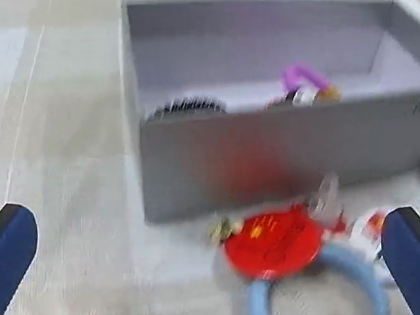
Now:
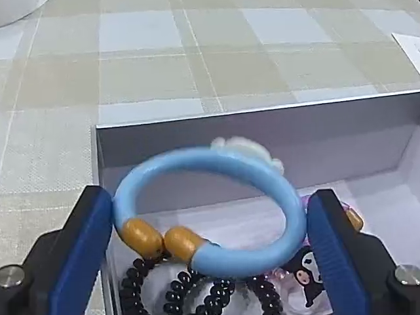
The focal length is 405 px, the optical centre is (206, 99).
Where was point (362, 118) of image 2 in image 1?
[336, 18]
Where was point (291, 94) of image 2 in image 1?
hidden
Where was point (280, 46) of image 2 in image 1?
out of view
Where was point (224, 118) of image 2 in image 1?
[224, 3]
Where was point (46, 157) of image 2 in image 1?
[73, 56]
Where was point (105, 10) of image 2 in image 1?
out of view
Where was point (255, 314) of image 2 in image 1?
hidden
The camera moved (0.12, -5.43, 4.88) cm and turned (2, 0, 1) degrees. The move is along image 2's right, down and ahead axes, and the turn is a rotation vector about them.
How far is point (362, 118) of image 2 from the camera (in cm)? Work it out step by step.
In image 1: (336, 18)
Lens distortion: too large to triangulate
Depth: about 19.9 cm
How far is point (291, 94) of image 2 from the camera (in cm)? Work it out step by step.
In image 1: hidden, so can't triangulate
Depth: about 29.9 cm
